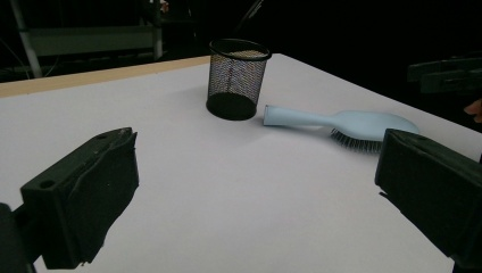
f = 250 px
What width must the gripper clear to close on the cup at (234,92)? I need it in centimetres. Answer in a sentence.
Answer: Edge to edge, the cup at (234,92) spans 7.6 cm.
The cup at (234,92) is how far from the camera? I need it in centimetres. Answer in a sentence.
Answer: From the lens, the cup at (234,92) is about 35.2 cm away.
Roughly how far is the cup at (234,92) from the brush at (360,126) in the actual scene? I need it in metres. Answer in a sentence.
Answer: Going straight from the cup at (234,92) to the brush at (360,126) covers 0.183 m.
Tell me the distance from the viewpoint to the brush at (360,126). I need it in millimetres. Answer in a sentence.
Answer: From the lens, the brush at (360,126) is about 342 mm away.
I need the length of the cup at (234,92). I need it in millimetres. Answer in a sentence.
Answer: The true length of the cup at (234,92), not its pixel size, is 124 mm.
